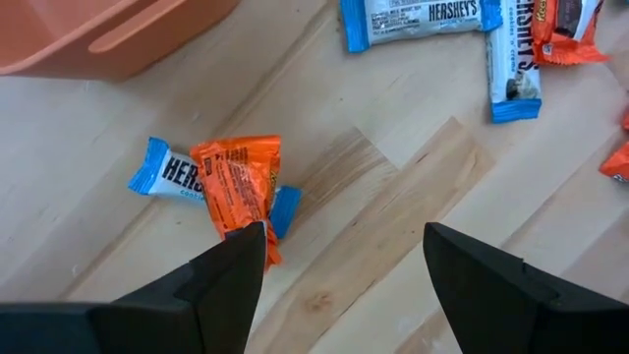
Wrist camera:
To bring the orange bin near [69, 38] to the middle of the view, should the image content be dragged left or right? right
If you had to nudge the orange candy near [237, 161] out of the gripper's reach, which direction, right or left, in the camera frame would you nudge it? left
